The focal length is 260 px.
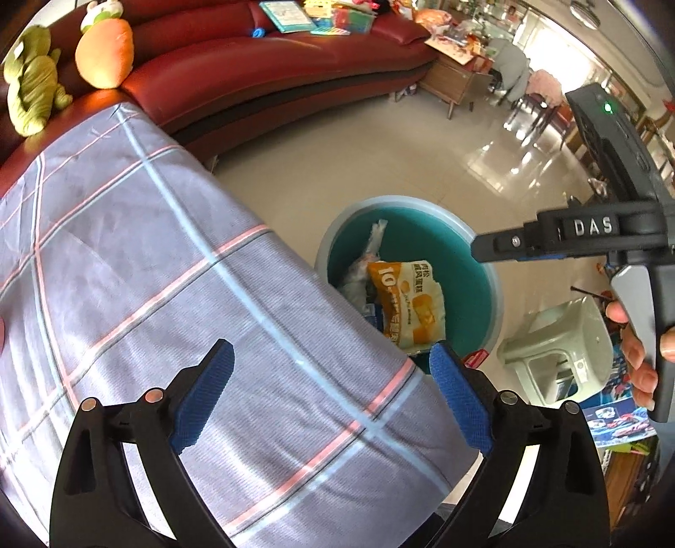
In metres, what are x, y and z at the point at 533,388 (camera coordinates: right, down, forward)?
(0.645, 0.362, 0.573)

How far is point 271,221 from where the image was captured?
79.5cm

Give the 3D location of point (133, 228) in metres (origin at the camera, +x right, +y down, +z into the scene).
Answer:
(-0.164, -0.038, 0.169)

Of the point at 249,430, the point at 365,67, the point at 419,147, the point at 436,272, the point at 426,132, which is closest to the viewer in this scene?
the point at 249,430

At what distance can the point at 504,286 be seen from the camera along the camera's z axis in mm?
837

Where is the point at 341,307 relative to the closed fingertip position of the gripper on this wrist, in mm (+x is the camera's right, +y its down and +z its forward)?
(8, -13, 44)

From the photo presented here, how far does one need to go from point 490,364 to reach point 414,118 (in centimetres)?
142.0

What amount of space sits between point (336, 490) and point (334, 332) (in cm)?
10.4

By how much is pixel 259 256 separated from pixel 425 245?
26.6cm

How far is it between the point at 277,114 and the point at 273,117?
20 millimetres

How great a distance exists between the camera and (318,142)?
1.024 meters

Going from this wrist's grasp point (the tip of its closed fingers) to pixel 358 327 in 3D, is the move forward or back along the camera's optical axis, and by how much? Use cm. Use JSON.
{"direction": "forward", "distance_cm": 3.9}

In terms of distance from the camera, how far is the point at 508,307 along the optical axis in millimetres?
795

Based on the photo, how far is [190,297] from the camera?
156mm

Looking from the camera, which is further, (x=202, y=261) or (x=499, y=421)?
(x=202, y=261)

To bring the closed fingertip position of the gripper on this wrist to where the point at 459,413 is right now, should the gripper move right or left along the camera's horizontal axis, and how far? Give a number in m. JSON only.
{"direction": "right", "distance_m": 0.047}

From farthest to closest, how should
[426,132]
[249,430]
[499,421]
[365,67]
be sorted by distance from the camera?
[426,132], [365,67], [249,430], [499,421]

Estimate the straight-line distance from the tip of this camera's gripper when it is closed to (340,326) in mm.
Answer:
36

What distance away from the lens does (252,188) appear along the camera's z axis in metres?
0.844

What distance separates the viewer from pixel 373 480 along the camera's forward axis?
0.121 m

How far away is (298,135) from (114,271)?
1072mm

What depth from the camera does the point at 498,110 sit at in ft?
6.960

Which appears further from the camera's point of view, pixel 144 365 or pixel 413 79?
pixel 413 79

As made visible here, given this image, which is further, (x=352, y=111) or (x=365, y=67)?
(x=352, y=111)

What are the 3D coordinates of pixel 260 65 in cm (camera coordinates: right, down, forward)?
(-21.3, -64.8, 58.9)

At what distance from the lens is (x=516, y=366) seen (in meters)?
0.631

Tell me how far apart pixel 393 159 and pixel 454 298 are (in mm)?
894
